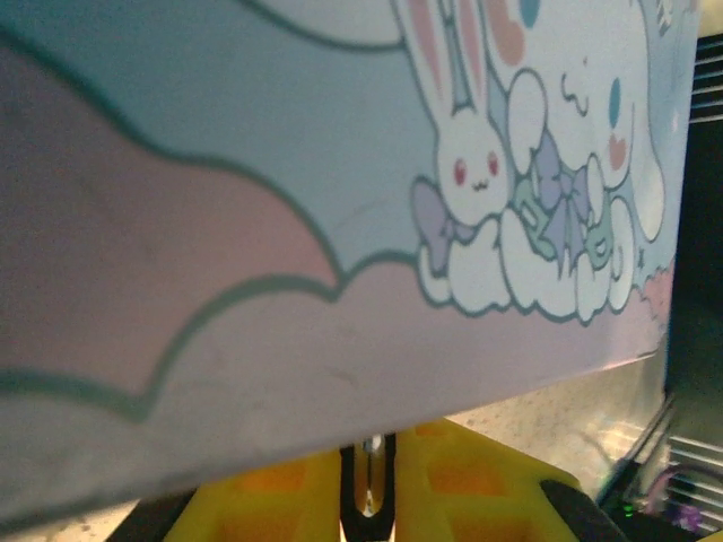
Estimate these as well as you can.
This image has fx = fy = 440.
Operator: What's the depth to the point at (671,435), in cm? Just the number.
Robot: 59.7
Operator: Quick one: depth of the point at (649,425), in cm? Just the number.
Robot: 51.0
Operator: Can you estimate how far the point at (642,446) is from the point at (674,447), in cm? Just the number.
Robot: 17.5
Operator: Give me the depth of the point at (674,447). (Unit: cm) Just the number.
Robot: 59.5
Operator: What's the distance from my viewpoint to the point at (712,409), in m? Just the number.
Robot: 0.567
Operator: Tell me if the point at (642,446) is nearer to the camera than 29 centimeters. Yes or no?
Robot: No.
